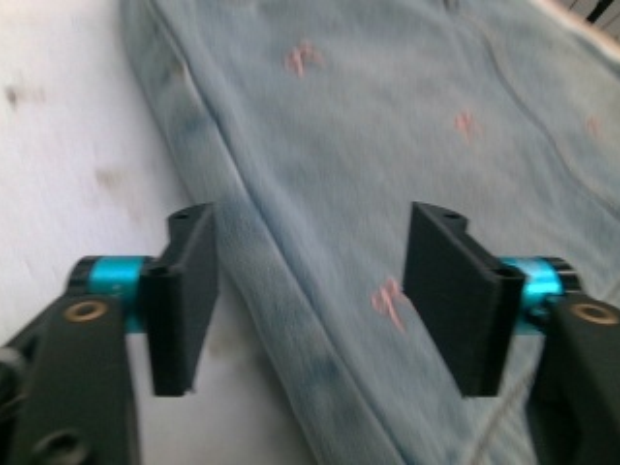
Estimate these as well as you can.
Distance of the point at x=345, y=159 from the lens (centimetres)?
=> It's 17.3 centimetres away.
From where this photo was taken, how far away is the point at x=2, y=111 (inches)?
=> That's 5.4 inches.
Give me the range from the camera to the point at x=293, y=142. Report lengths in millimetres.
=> 167 millimetres, roughly.
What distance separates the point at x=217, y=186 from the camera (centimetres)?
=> 12.9 centimetres.
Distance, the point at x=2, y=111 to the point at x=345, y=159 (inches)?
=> approx 5.0 inches
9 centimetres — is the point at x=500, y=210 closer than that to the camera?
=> no
